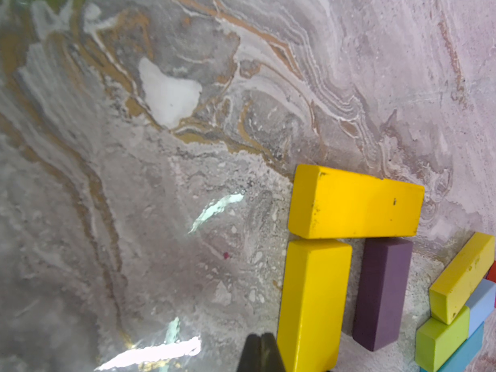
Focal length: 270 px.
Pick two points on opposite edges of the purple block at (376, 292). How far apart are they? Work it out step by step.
True span ≈ 3.0 cm
Edge pixels: (358, 290), (404, 297)
Apparent span = √((404 − 358)² + (297 − 290)²) = 47 px
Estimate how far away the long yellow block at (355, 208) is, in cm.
12.2
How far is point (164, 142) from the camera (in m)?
0.092
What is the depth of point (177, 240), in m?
0.100
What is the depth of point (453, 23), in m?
0.184
